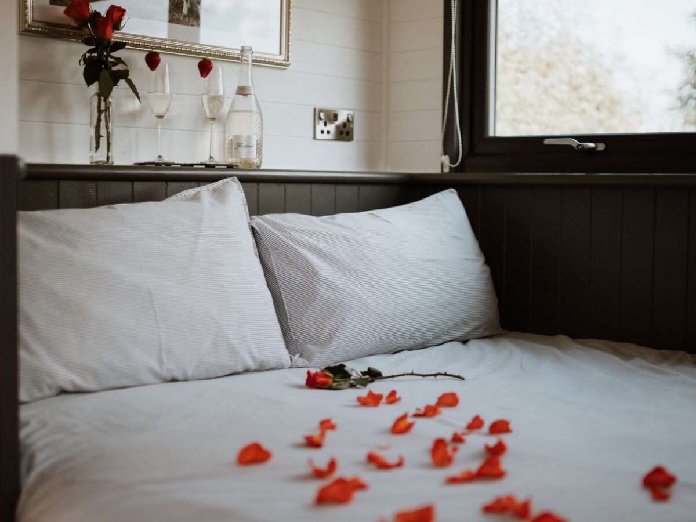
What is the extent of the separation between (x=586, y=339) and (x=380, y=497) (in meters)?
1.29

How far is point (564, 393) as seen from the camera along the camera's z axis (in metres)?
1.62

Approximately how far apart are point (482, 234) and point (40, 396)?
1.35m

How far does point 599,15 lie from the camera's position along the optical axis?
7.74 ft

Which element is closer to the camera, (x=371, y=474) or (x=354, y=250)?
(x=371, y=474)

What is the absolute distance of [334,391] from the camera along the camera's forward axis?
1.63 m

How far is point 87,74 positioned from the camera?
2.01 metres

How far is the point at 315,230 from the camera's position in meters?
2.02

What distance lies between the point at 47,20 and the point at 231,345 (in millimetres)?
920

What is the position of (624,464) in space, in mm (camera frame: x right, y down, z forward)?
(387, 285, 1193)

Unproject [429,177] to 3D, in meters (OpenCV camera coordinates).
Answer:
(0.24, -0.25, 2.57)

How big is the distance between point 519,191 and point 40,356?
1.36m

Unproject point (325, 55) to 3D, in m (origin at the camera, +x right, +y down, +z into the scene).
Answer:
(-0.07, -0.63, 2.62)

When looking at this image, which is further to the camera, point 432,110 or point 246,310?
point 432,110

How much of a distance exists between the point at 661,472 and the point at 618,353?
92cm

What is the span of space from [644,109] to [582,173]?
232 millimetres

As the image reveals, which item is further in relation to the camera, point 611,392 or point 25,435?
point 611,392

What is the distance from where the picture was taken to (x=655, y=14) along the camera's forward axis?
224 cm

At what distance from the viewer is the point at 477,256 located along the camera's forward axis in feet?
7.38

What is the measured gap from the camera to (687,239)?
80.4 inches

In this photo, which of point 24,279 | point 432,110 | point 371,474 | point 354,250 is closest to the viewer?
point 371,474

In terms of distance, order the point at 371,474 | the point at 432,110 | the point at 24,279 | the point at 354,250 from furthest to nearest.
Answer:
1. the point at 432,110
2. the point at 354,250
3. the point at 24,279
4. the point at 371,474

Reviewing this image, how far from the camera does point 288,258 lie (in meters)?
1.96
